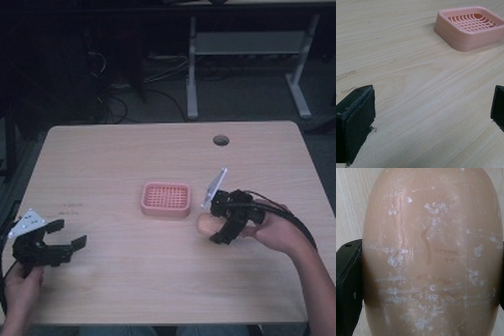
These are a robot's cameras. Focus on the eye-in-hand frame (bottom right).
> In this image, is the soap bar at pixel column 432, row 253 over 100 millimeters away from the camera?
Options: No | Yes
No
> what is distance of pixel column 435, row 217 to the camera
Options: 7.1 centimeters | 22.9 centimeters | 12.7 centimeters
7.1 centimeters
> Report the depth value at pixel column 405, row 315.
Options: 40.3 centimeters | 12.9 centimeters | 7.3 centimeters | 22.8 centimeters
7.3 centimeters
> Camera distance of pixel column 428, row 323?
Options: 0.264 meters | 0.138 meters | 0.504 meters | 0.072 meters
0.072 meters
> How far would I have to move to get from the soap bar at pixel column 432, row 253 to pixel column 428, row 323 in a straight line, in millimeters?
23 millimeters
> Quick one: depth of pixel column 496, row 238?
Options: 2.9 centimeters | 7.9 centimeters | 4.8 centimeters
7.9 centimeters
